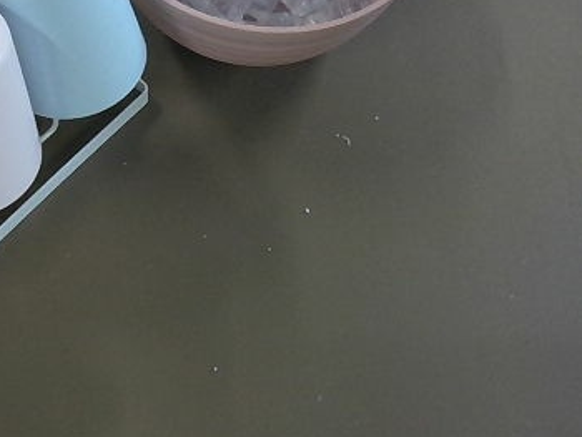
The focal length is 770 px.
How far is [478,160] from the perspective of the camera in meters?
0.502

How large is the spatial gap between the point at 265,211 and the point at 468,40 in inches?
7.46

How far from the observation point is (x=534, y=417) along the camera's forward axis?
0.450 m

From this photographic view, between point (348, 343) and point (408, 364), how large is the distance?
36 mm

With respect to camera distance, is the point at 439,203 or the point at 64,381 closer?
the point at 64,381

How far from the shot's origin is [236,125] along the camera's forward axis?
0.481 meters

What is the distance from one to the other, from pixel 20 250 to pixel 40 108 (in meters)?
0.100

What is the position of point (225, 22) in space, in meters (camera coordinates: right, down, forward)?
(-0.033, -0.100, 0.392)

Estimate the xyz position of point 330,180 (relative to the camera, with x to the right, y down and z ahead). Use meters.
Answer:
(0.024, -0.024, 0.479)

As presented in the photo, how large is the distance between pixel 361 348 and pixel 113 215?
162 mm

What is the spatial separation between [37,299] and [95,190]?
7.3 cm

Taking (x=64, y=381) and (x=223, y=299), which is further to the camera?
(x=223, y=299)

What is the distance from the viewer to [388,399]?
0.438 meters

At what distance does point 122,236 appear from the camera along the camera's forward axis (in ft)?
1.452

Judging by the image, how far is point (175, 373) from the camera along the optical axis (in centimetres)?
42.1

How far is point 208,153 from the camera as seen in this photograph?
18.55 inches

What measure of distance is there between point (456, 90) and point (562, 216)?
104mm

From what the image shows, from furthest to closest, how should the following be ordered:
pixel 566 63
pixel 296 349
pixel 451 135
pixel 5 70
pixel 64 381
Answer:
pixel 566 63
pixel 451 135
pixel 296 349
pixel 64 381
pixel 5 70

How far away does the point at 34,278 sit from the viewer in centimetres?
42.4

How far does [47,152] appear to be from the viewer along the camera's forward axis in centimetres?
45.1

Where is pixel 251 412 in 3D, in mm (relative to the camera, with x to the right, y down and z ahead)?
(-21, 106, 421)

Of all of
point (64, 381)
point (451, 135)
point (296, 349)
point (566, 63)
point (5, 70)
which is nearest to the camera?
point (5, 70)

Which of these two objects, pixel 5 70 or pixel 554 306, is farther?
pixel 554 306
